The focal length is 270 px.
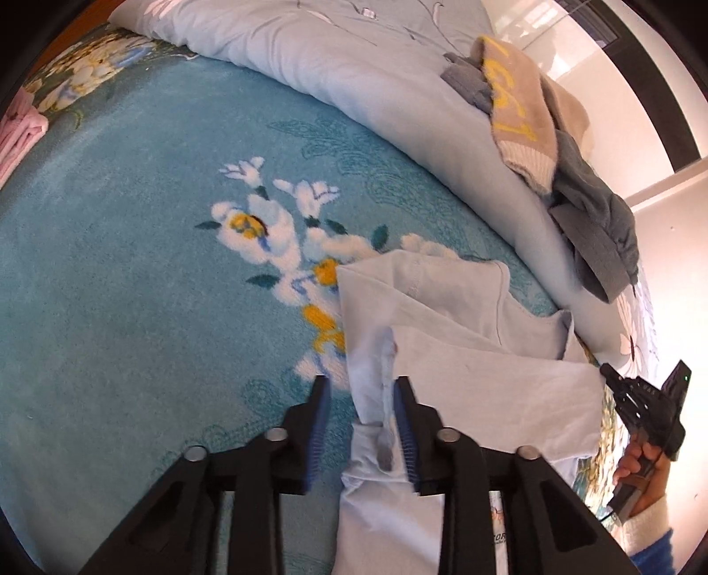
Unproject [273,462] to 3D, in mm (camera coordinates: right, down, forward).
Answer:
(-25, 44, 67)

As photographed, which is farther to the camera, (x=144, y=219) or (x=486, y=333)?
(x=486, y=333)

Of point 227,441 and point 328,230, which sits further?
point 328,230

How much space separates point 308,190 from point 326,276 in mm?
68

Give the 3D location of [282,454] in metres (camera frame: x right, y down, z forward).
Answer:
(-0.023, 0.043, 0.071)

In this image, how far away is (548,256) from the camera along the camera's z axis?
238mm

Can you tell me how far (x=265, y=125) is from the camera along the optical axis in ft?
0.588

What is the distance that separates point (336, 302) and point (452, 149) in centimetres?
17.7

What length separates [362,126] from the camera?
0.715ft

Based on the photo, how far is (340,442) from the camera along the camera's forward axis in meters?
0.148

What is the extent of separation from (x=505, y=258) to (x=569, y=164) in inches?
6.45

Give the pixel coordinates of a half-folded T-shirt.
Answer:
[477,380]

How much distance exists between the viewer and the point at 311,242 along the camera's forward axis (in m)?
0.173

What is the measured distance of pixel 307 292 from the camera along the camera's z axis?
164 millimetres

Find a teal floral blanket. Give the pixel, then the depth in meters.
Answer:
(133,288), 0.120 meters

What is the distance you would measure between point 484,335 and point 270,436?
0.578ft

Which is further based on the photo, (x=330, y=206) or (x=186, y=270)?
(x=330, y=206)

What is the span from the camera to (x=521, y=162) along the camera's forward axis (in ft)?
0.745

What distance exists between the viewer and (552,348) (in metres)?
0.246
